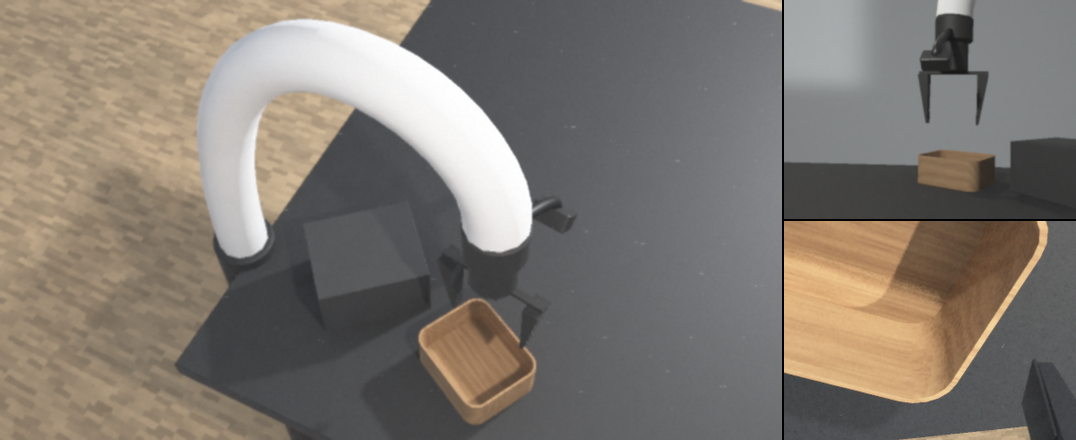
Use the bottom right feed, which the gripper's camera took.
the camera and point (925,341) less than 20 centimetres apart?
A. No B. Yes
A. No
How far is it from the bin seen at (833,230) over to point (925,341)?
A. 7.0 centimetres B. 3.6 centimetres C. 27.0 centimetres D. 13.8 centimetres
A. 7.0 centimetres
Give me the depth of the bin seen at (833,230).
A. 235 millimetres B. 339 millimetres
A. 235 millimetres
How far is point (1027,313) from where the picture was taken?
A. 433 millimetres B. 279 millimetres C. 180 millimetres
B. 279 millimetres
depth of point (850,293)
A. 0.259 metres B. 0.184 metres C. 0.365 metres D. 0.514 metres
A. 0.259 metres
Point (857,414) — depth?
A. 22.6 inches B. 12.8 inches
B. 12.8 inches
